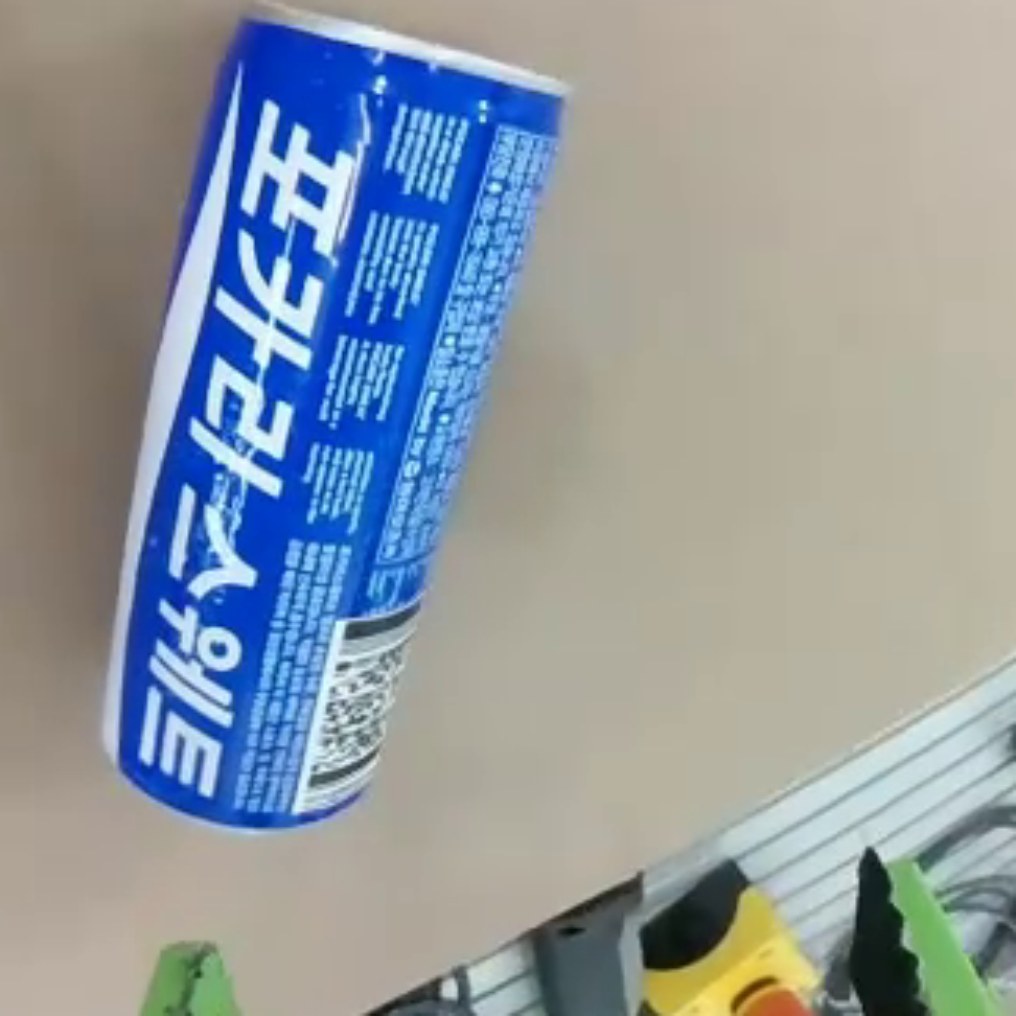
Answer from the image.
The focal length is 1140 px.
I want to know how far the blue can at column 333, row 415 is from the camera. Roughly 159 millimetres
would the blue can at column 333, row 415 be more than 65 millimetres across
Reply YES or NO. NO
